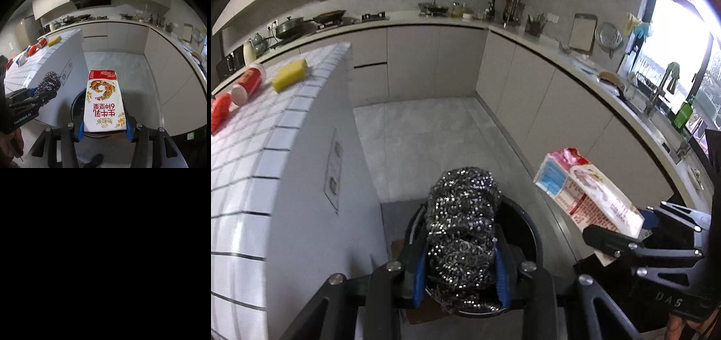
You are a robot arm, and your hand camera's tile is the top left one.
Between the milk carton seen at (104,100) and the white tiled island seen at (42,62), how far is it?
Options: 32 centimeters | 56 centimeters
Answer:
32 centimeters
Looking at the milk carton seen at (104,100), how wide is it?
Options: 10 centimeters | 5 centimeters
Answer:
5 centimeters
How far into the scene is the white tiled island seen at (42,62), counting from the camera?
Options: 24 centimeters | 36 centimeters | 53 centimeters
Answer:
24 centimeters
What is the distance between the camera and the milk carton seen at (104,100)?
Options: 16 centimeters | 10 centimeters
Answer:
10 centimeters
